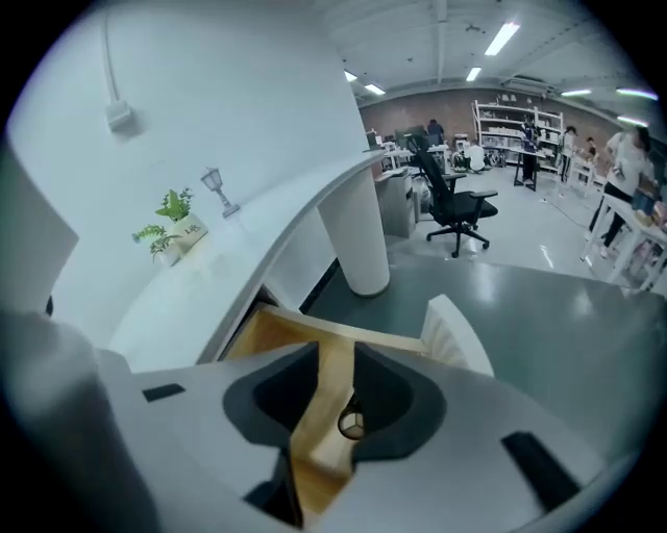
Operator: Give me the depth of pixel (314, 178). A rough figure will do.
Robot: Roughly 400 mm from the viewpoint.
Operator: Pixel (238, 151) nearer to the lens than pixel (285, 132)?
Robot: Yes.
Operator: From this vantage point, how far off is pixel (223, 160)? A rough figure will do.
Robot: That's 502 mm.
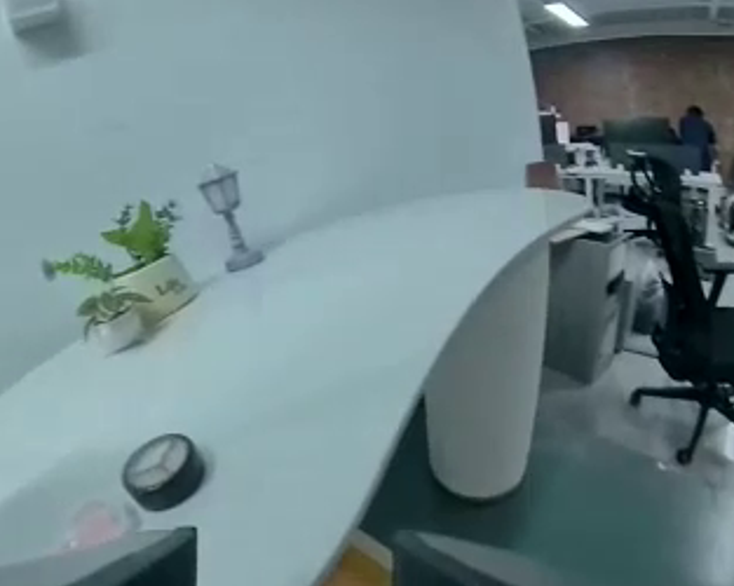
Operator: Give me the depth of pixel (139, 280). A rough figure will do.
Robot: Roughly 431 mm from the viewpoint.
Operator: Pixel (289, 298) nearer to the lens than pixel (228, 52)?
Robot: Yes.
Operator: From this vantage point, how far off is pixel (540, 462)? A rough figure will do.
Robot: That's 975 mm.
